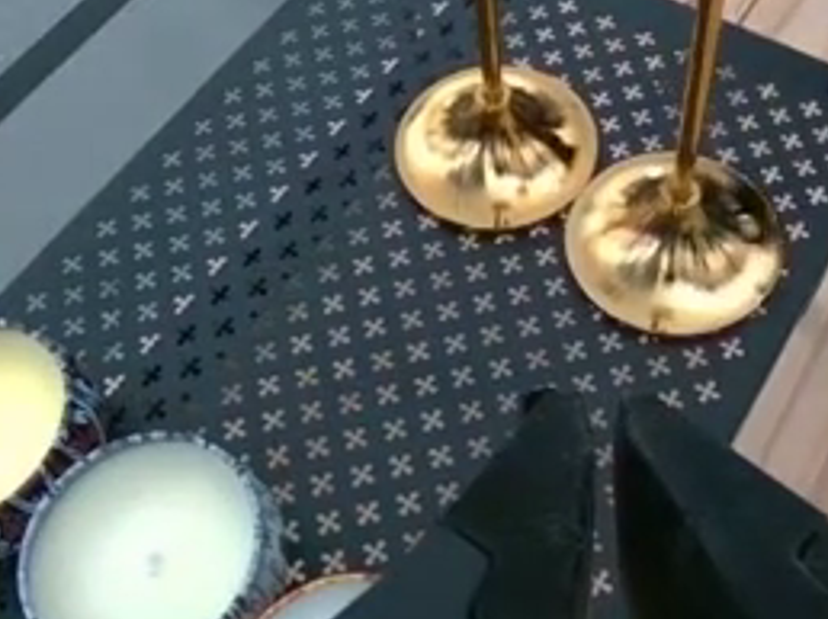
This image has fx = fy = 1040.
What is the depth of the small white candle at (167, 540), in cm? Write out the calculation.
Real size ≈ 6.1 cm
Edges: (27, 540), (271, 540)
Size in the image = 271 - 27 = 244 px
Distance from the camera = focal length · real size / size in the image = 1040 · 6.1 / 244 = 26.0 cm
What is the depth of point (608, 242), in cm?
32.1
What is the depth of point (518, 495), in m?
0.08
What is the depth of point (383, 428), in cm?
30.1
